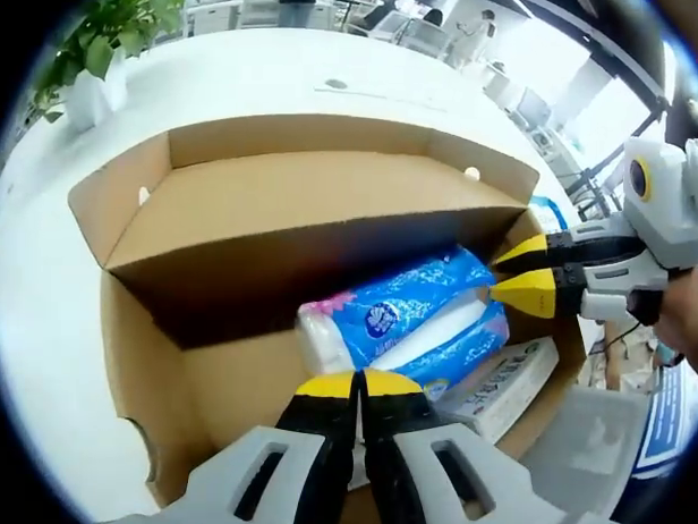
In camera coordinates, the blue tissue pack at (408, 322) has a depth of 131 millimeters.
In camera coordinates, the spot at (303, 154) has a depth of 205 millimeters.
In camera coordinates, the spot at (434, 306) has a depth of 140 millimeters.
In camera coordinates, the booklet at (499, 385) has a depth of 128 millimeters.
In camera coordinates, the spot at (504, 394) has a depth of 114 millimeters.
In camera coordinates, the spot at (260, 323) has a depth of 154 millimeters.
